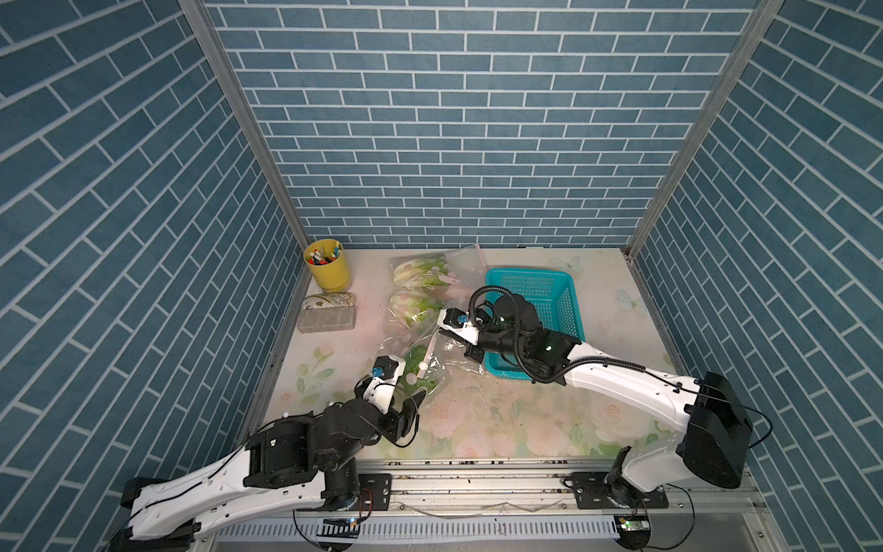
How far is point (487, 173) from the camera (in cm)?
102.9
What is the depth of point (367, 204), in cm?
112.3
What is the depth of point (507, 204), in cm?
112.3
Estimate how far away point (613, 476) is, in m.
0.661
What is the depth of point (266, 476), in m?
0.450
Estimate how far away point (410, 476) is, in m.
0.786
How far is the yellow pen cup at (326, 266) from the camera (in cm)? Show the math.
Real size ≈ 17.6 cm
Endpoints: (320, 238), (333, 293)
Apparent size = sqrt((333 - 320)^2 + (293 - 238)^2) = 57 px
Focal length ≈ 340 px
Distance = focal length * real size / apparent size = 340 * 17.6 / 57 = 105.0 cm
